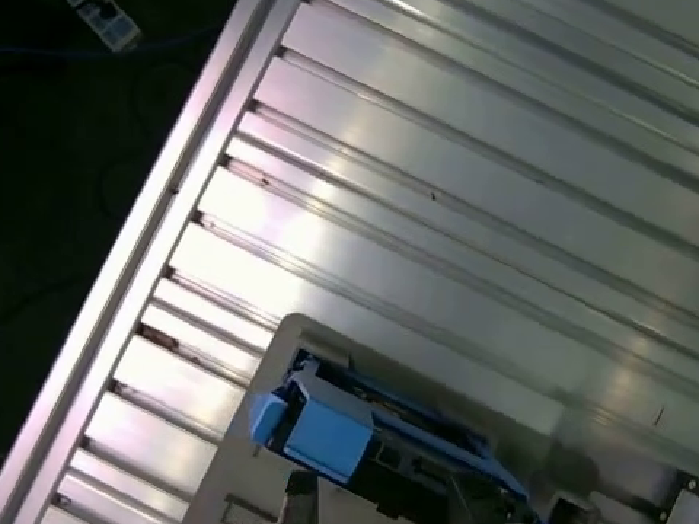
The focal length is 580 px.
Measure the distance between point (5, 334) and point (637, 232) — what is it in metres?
1.23

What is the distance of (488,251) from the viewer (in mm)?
367

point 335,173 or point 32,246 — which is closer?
point 335,173

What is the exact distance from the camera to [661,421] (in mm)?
358

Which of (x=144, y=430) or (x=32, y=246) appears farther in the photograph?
(x=32, y=246)

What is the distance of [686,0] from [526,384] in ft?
0.89

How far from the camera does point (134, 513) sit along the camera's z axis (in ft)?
1.18

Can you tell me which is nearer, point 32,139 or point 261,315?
point 261,315

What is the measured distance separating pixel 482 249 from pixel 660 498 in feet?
0.63

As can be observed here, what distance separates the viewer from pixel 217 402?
1.186 feet

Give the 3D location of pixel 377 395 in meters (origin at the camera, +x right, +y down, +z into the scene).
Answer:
(0.015, 0.071, 0.306)

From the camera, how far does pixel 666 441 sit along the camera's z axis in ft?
1.17

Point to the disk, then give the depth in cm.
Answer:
(325, 433), 20.3 cm

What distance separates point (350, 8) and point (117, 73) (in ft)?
3.25

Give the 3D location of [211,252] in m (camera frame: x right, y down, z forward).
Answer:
(-0.087, -0.006, 0.367)

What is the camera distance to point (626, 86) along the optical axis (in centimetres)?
37.2

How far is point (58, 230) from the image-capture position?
119.5cm

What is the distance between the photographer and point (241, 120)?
1.230ft

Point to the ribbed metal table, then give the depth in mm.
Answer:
[542, 179], 372 mm
